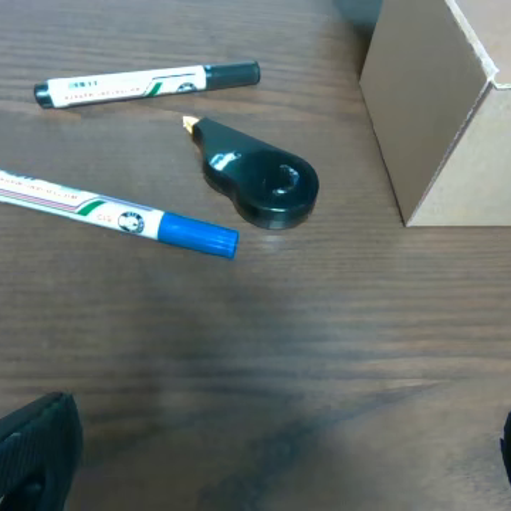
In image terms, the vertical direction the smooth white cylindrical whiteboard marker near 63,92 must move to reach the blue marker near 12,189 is down.
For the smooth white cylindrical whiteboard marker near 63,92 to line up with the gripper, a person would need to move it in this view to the right.
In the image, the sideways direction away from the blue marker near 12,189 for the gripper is right.
